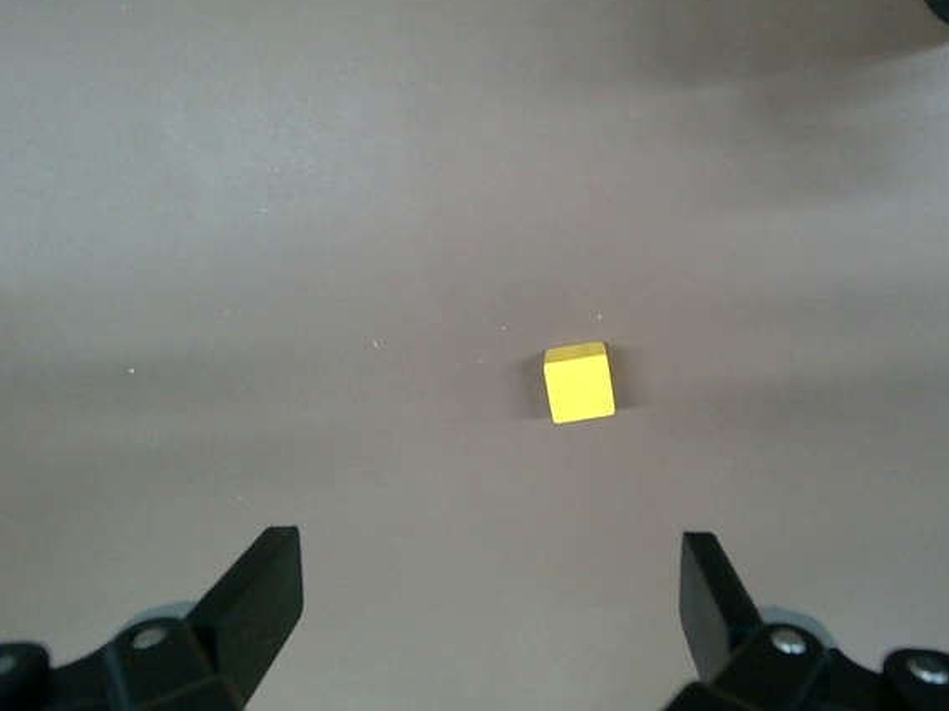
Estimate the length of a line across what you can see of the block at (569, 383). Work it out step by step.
Real size ≈ 5.0 cm
Opposite edges: (546, 387), (611, 377)
Apparent size = √((611 − 546)² + (387 − 377)²) = 66 px
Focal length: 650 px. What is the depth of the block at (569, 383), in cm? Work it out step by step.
Distance = focal length × real size ÷ apparent size = 650 × 5.0 ÷ 66 = 49.2 cm
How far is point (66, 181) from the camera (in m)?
0.536
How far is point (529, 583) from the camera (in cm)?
58.3
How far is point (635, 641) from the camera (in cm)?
58.9
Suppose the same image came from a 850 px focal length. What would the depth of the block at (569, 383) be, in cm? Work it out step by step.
Distance = focal length × real size ÷ apparent size = 850 × 5.0 ÷ 66 = 64.4 cm
